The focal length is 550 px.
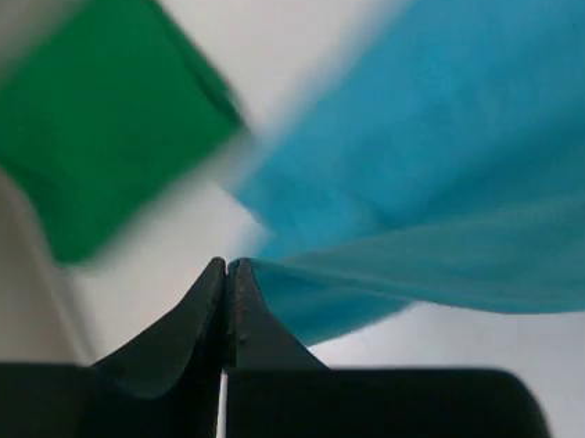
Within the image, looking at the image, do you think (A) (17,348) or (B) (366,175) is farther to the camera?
(A) (17,348)

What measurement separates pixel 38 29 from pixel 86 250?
0.189 metres

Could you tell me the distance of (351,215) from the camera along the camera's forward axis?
36.8 cm

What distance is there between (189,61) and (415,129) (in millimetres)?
176

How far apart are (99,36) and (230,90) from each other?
0.112m

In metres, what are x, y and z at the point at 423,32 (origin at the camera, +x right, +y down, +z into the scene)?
(0.085, -0.122, 0.360)

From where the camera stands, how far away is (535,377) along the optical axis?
37.0cm

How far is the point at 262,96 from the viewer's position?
16.04 inches

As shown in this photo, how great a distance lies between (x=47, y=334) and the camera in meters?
0.477

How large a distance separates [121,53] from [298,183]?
17.1 cm

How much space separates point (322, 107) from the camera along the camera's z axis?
0.387 m

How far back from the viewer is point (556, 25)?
1.097ft

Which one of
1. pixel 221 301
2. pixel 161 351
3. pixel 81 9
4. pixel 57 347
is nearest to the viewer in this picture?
pixel 161 351

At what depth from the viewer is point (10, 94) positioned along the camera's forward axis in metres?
0.425

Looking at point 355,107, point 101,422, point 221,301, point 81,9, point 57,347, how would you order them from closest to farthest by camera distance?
point 101,422 < point 221,301 < point 355,107 < point 81,9 < point 57,347

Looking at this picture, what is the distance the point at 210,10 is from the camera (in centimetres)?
41.4

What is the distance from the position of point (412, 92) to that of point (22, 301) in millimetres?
379

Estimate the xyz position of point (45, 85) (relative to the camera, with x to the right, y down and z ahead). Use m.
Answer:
(-0.198, -0.107, 0.418)

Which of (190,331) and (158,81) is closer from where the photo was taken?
(190,331)

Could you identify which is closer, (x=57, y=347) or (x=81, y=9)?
(x=81, y=9)

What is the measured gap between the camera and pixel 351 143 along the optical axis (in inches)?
14.64

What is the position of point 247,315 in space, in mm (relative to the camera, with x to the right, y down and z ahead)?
(-8, 18, 101)

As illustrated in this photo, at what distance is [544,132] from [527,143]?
0.011m
